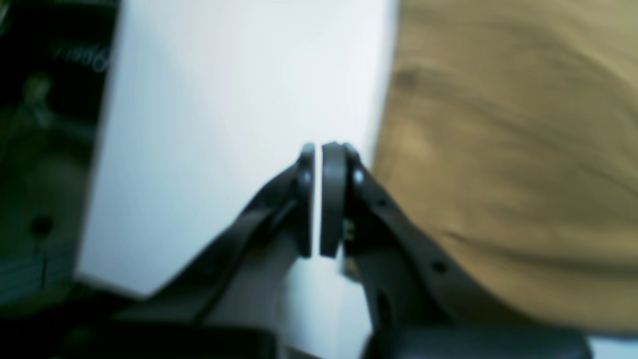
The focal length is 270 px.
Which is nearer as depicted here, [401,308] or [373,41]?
[401,308]

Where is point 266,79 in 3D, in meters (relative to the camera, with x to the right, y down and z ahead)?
(-0.039, -0.069, 0.183)

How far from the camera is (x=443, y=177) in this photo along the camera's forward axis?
0.567 ft

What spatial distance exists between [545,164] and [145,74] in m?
0.274

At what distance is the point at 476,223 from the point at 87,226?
270 millimetres

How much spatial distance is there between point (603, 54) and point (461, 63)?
0.086 m

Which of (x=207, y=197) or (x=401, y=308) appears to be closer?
(x=401, y=308)

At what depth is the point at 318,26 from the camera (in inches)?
7.05

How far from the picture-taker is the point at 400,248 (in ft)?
0.225

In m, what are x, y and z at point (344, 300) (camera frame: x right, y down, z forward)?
(0.013, 0.079, 0.180)

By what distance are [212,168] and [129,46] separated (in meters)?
0.108

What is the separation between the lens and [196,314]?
4.9 centimetres

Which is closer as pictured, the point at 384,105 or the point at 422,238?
the point at 422,238

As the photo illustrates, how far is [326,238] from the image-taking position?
9.9 centimetres

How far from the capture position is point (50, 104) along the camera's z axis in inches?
26.76

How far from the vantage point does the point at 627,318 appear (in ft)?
0.529

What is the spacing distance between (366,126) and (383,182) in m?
0.038

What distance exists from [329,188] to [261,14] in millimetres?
152

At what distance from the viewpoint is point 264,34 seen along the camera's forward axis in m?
0.182

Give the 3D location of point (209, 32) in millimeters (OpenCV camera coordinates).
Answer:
(-80, -104, 186)

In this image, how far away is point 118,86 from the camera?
0.634 feet
